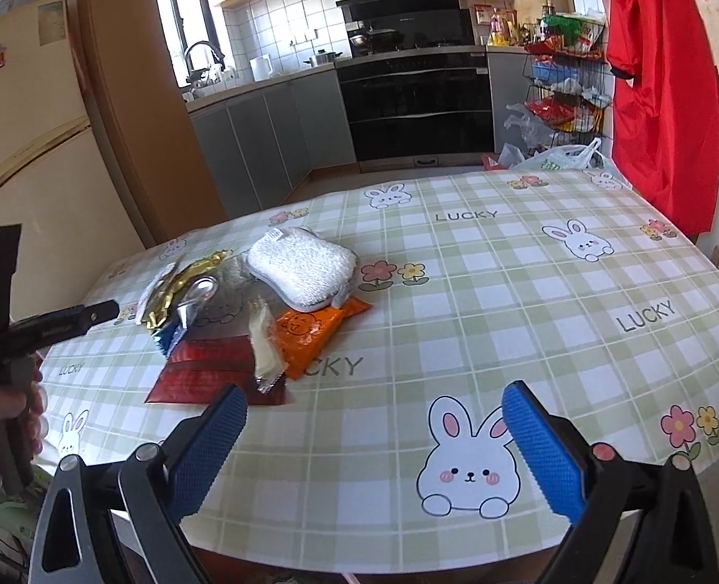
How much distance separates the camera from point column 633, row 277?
26.7 cm
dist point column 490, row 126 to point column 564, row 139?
66.9 cm
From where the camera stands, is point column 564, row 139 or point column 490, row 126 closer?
Point column 564, row 139
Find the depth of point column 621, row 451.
15.0 cm
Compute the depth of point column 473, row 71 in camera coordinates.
145.1 cm
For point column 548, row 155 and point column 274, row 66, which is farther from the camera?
Point column 274, row 66
